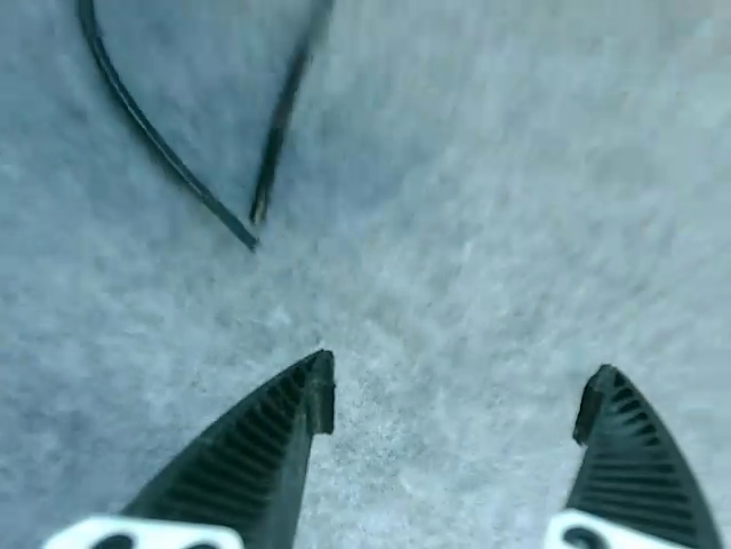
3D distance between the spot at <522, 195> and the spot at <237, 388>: 5 inches
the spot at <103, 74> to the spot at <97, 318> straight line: 3 inches
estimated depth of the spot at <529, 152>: 8 inches
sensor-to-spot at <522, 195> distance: 8 inches
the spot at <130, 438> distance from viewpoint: 7 inches
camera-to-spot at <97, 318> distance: 7 inches
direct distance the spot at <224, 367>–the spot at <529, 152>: 5 inches
